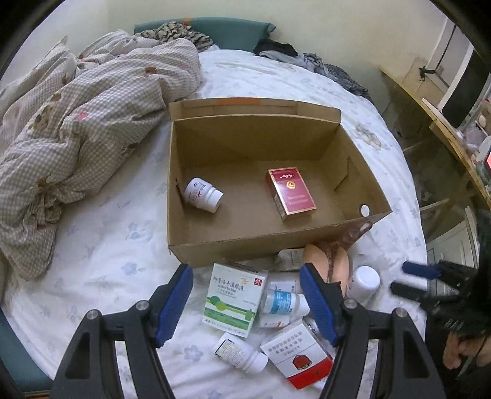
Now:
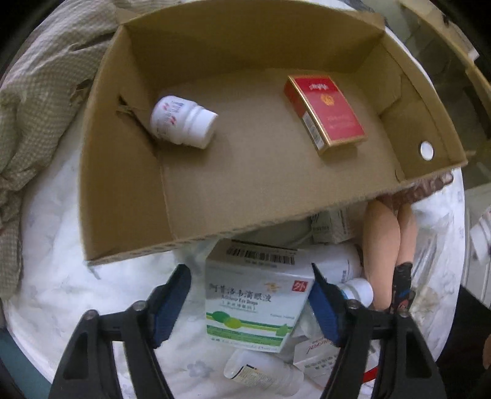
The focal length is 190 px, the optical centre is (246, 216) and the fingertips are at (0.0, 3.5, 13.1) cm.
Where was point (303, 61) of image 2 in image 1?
[281, 155]
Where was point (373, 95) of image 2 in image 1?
[330, 175]
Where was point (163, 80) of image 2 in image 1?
[190, 163]
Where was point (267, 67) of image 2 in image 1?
[257, 160]
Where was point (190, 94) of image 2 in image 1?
[208, 178]
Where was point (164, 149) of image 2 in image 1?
[189, 210]
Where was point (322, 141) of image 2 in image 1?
[283, 213]
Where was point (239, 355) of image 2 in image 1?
[221, 337]
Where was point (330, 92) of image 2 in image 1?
[294, 179]
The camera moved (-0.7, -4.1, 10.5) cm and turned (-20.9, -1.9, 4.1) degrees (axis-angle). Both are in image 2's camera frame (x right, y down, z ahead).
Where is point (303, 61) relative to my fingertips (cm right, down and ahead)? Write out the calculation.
In image 1: (281, 155)
Lens distortion: too large to triangulate
Estimated depth: about 16.5 cm
Right of the camera: about 6.9 cm
Down from the camera: about -18.7 cm
Offset = (right, down, depth) - fingertips = (6.9, -18.7, 16.5) - (0.0, 3.5, 13.1) = (6.9, -22.2, 3.4) cm
Between the fingers? no
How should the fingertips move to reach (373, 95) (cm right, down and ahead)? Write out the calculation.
In image 1: (330, 175)
Lens distortion: too large to triangulate
Estimated depth: about 17.1 cm
Right of the camera: about 16.8 cm
Down from the camera: about -16.0 cm
Offset = (right, down, depth) - fingertips = (16.8, -16.0, 17.1) - (0.0, 3.5, 13.1) = (16.8, -19.5, 4.0) cm
Between the fingers? no
